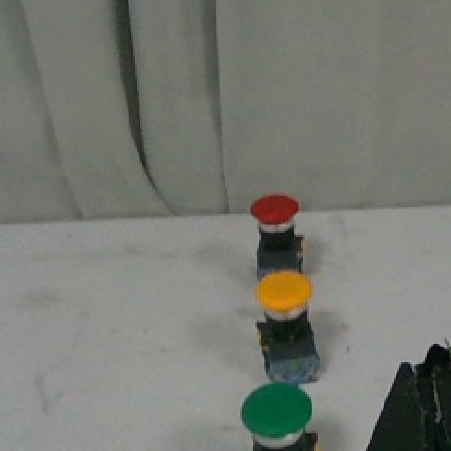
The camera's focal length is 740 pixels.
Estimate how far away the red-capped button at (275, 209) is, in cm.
58.6
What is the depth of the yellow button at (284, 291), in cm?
49.3
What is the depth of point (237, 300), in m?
0.606
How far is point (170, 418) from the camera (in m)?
0.498
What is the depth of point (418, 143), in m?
0.670
